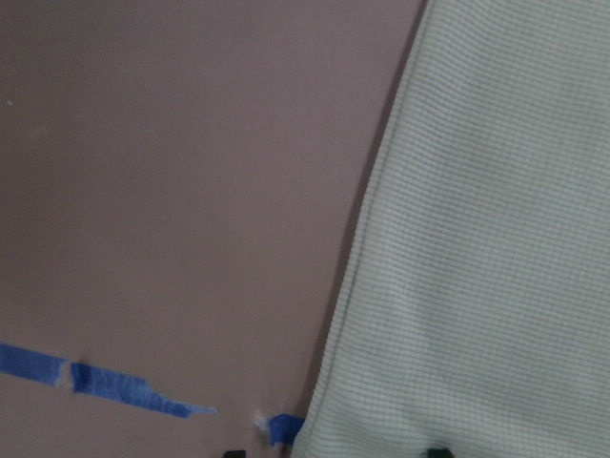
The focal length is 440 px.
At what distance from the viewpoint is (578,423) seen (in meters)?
0.149

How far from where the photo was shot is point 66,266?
0.485ft

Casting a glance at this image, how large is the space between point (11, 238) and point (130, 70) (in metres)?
0.068

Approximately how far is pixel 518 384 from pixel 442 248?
5.2cm

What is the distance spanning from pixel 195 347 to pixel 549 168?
0.132m

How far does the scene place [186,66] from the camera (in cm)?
14.5

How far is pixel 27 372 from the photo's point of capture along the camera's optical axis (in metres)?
0.149

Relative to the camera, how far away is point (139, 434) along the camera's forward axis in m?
0.151

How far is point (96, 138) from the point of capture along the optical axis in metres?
0.146

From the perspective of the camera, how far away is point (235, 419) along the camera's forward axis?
151 millimetres

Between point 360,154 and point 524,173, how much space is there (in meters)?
0.055

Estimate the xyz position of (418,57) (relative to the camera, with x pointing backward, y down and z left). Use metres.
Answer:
(-0.145, -0.057, -0.037)

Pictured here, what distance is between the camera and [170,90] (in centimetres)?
14.5

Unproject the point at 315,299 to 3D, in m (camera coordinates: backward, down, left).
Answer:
(-0.149, 0.023, -0.003)

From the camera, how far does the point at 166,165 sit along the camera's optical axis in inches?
5.77

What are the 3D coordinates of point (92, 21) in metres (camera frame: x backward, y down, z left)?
(-0.144, -0.069, 0.069)

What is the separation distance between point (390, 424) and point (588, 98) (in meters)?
0.126

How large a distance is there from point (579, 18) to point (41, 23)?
0.176m
